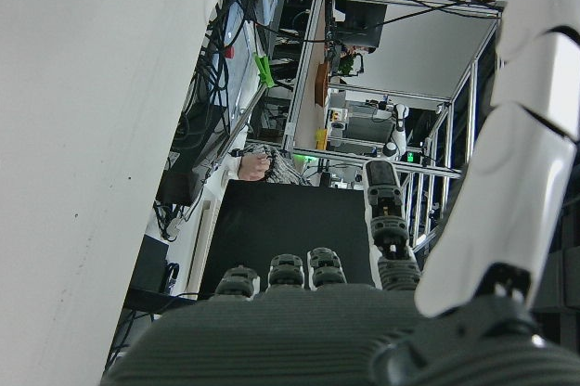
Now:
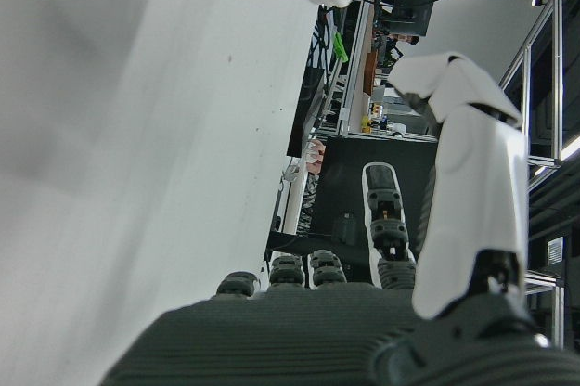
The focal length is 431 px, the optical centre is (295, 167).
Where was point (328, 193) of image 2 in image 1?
[224, 240]
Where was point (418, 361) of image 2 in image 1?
on the gripper
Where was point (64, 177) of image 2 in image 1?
out of view
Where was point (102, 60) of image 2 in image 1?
out of view
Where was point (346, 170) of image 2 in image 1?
[244, 216]
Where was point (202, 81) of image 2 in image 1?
out of view
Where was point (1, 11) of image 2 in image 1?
out of view
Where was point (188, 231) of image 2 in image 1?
out of view
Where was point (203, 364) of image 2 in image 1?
on the gripper
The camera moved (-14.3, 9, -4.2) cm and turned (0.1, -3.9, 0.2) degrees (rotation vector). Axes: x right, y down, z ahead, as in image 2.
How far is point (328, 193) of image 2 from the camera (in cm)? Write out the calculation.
Same point in image 1: (224, 240)
Lens distortion: small
Without the rotation = (224, 240) rotated by (-0.1, 3.9, -0.2) degrees = (254, 240)
Parallax in x = 254 - 328 = -74 px
Pixels from centre = 254 - 295 = -41 px
Depth = (focal length * move right - pixels from centre * move ahead) / parallax = (431 * (-14.3) - (-41) * (-4.2)) / (-74) = (-6163.3 - 172.2) / (-74) = -6335.5 / (-74) = 85.6 cm
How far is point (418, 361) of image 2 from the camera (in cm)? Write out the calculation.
Same point in image 1: it moves with the camera, so can't triangulate
Estimated depth ~ 7.8 cm
